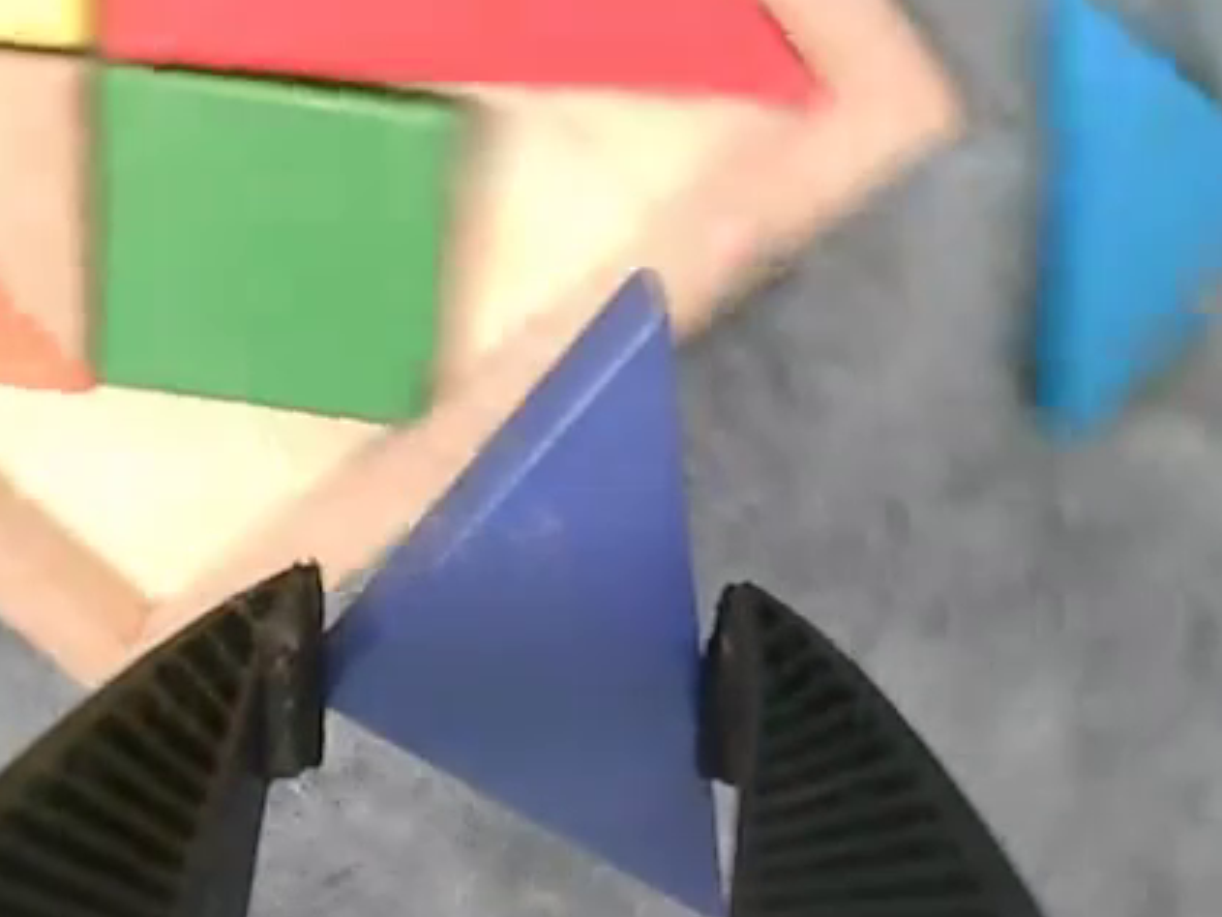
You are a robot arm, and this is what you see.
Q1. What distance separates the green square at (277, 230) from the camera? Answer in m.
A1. 0.140 m

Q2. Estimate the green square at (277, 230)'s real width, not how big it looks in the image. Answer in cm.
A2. 3.7 cm

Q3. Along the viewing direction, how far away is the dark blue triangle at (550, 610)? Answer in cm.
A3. 11.8 cm

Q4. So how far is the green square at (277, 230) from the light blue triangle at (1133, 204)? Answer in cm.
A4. 9.0 cm

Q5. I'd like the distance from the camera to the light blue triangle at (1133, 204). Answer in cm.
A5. 13.9 cm

